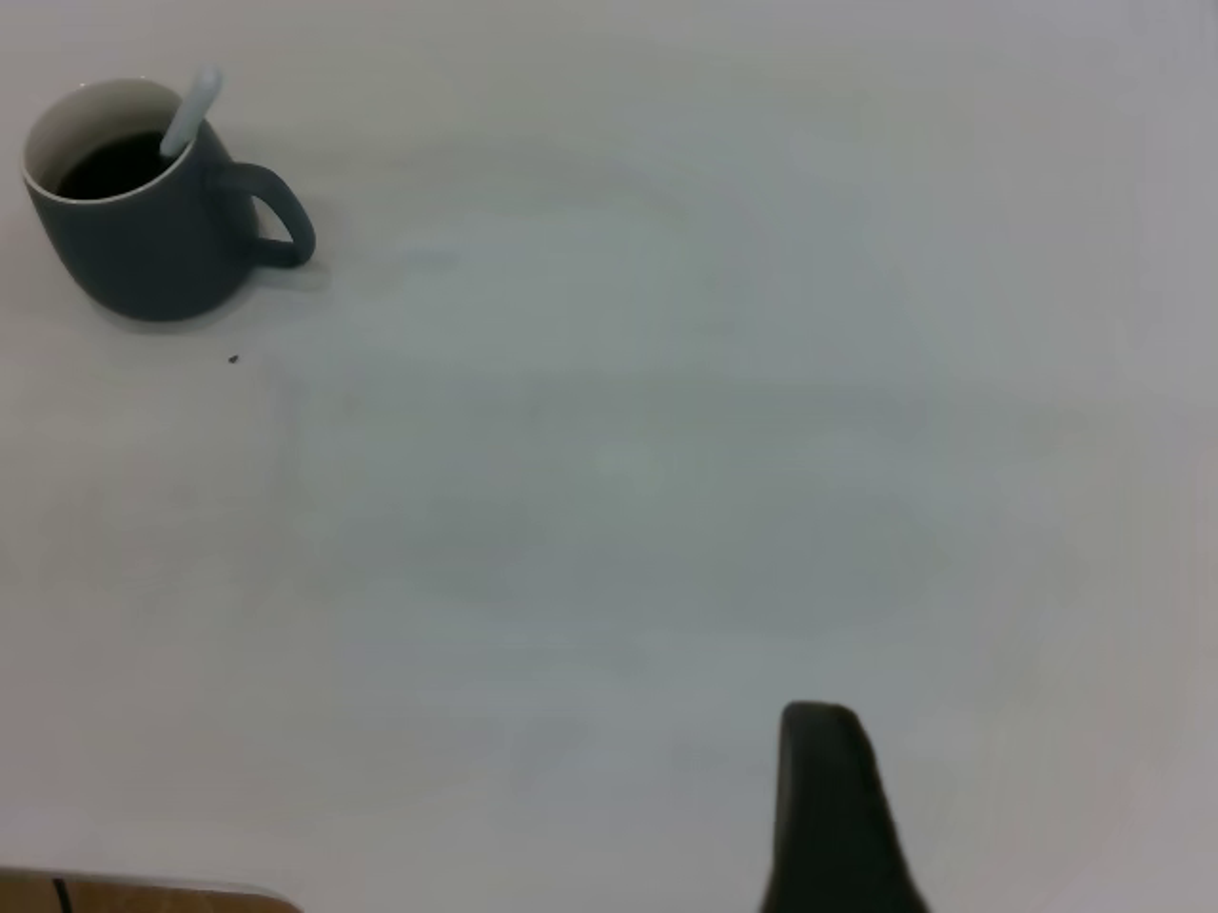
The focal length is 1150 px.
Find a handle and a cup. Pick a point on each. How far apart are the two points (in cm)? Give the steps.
Handle: at (259, 181), depth ≈ 54.9 cm
Cup: at (158, 252), depth ≈ 54.4 cm
Difference across the image ≈ 5.7 cm
Depth difference = 54.9 - 54.4 = 0.5 cm
Straight-line distance = √(difference across the image² + depth difference²) = √(5.7² + 0.5²) = 5.7 cm
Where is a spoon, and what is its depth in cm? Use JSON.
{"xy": [187, 109], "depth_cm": 53.3}
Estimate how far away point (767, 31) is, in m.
0.68
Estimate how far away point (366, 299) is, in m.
0.59
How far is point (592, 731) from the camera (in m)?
0.47
